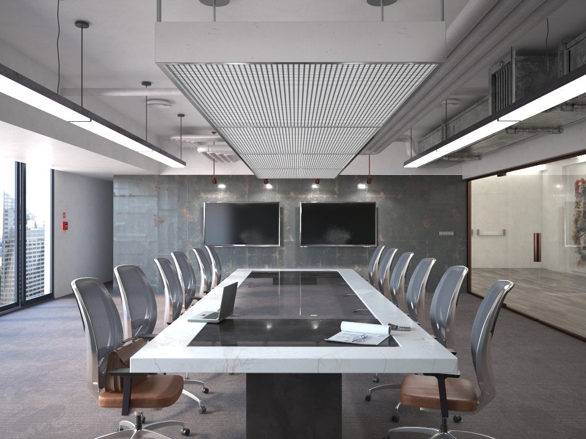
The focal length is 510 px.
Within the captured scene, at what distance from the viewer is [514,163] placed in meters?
8.31

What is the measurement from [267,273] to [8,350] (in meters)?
3.50

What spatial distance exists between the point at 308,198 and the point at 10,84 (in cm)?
786

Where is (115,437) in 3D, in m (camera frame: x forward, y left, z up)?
(3.28, 1.15, -1.41)

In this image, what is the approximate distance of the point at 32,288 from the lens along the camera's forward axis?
30.5 feet

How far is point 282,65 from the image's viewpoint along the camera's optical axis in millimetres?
2503

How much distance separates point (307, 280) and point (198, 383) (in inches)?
101

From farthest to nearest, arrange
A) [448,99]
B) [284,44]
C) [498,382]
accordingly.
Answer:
[448,99]
[498,382]
[284,44]

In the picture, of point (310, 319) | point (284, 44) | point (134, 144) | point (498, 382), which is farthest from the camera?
point (134, 144)

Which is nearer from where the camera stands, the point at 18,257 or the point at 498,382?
the point at 498,382

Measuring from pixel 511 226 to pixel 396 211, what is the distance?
2681 millimetres

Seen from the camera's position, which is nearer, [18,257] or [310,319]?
[310,319]

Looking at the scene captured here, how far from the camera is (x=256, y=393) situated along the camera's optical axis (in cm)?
331

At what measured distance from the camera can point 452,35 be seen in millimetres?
3481

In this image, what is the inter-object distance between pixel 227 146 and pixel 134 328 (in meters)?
5.44

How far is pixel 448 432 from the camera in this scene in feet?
10.7

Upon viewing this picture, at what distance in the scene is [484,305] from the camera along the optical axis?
10.7 feet

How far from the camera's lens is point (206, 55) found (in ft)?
7.85

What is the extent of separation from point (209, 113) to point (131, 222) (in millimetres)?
7891

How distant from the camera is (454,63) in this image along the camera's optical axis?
4.02 m

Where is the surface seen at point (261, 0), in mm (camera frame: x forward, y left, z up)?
(4154, 260, 1792)

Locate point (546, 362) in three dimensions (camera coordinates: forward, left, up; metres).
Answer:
(5.52, -2.76, -1.56)

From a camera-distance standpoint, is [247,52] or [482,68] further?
[482,68]
